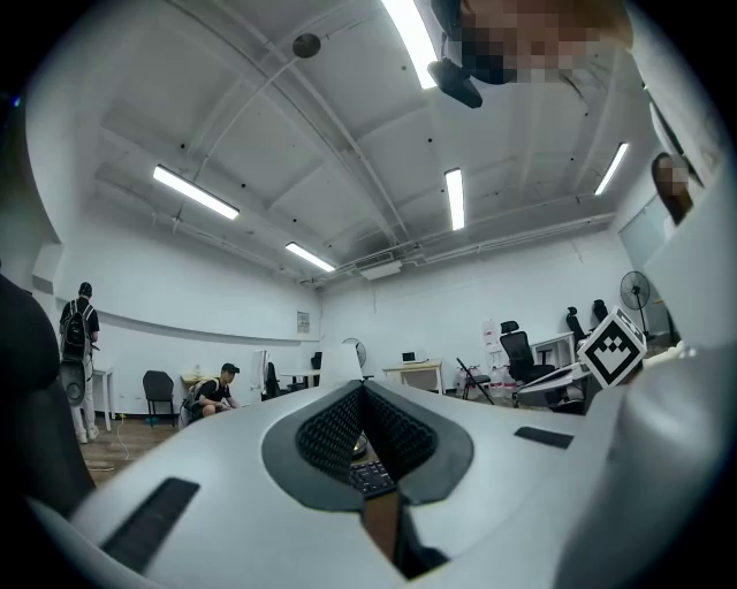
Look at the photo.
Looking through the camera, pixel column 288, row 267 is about 13.8 ft away.
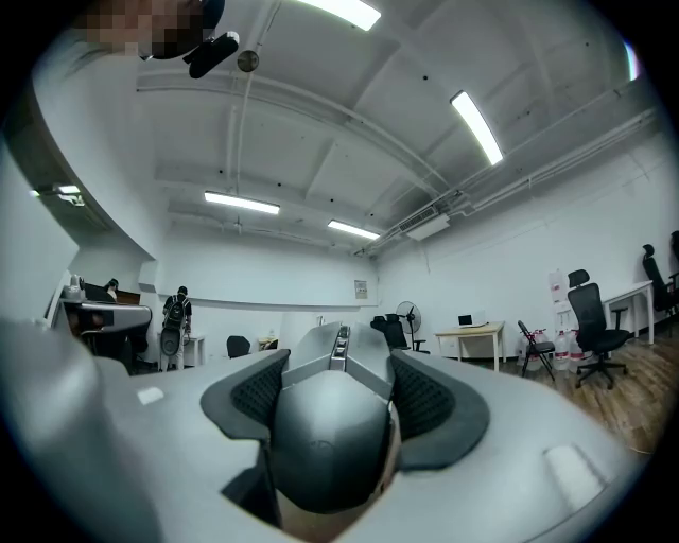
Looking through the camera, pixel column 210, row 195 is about 6.7 ft away.
